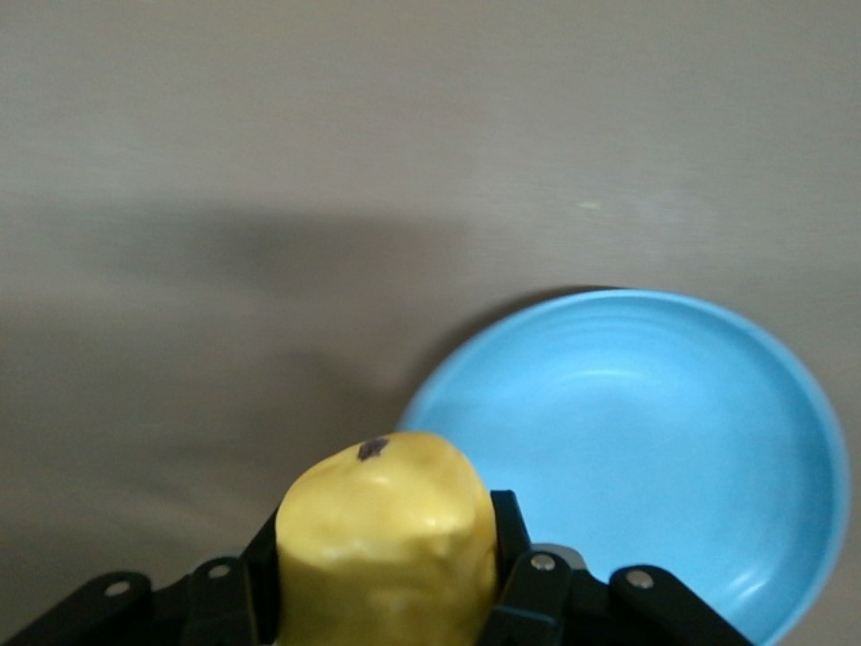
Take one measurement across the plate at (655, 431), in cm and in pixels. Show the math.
Real span ≈ 12.9 cm
Edges: (582, 554), (722, 309)
Apparent span = √((722 - 582)² + (554 - 309)²) = 282 px
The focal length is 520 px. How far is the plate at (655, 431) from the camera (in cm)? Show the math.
Distance = focal length · real span / apparent span = 520 · 12.9 / 282 = 23.8 cm
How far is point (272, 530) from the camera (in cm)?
13.1
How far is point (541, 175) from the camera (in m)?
0.23
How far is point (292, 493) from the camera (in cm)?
12.9
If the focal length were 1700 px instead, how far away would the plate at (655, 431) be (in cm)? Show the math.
Distance = focal length · real span / apparent span = 1700 · 12.9 / 282 = 77.8 cm
